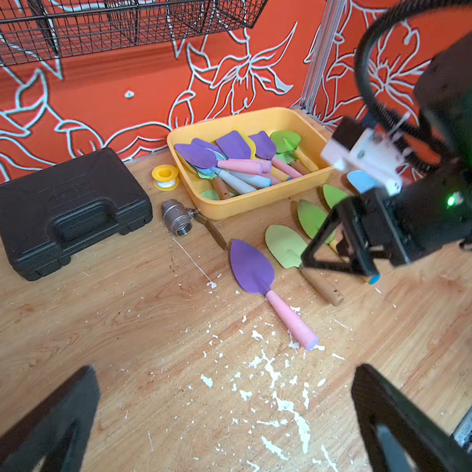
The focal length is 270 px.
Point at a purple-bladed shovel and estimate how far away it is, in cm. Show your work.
Location: (251, 266)
Opposite edges: (230, 247), (318, 341)
Span in pixels = sqrt((318 - 230)^2 + (341 - 247)^2) = 129 px
True span ≈ 20.8 cm
Distance from the camera = focal length * true span / span in pixels = 270 * 20.8 / 129 = 43.5 cm
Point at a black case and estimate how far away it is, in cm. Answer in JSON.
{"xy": [60, 209], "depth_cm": 45.7}
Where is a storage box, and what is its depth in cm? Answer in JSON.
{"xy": [270, 120], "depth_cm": 70.2}
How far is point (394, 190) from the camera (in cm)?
25.9
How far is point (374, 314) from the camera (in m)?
0.450
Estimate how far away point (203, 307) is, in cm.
43.7
